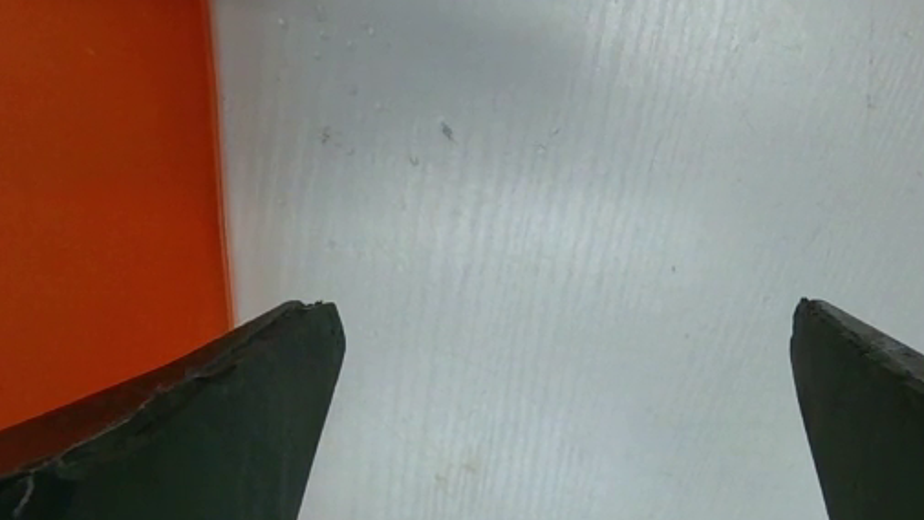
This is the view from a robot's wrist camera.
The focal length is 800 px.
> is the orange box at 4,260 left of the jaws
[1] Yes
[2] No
[1] Yes
